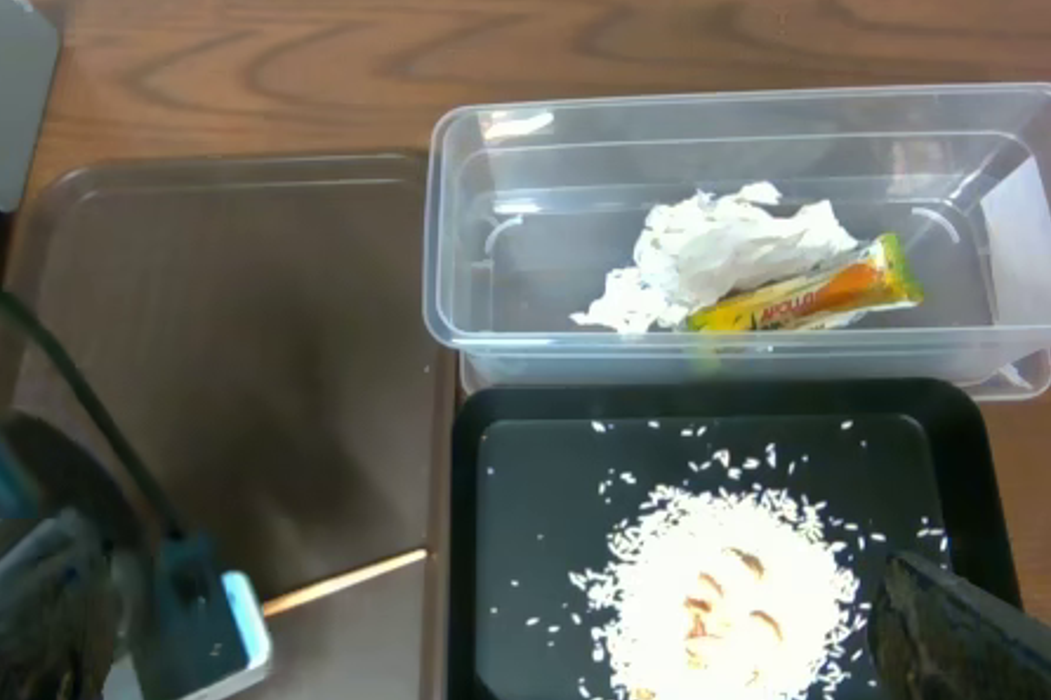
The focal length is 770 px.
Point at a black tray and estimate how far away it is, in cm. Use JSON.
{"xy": [514, 503], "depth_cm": 42.6}
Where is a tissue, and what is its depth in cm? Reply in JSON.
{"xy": [726, 246], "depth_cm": 43.8}
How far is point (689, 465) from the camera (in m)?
0.42
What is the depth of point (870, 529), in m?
0.40
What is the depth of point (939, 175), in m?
0.43
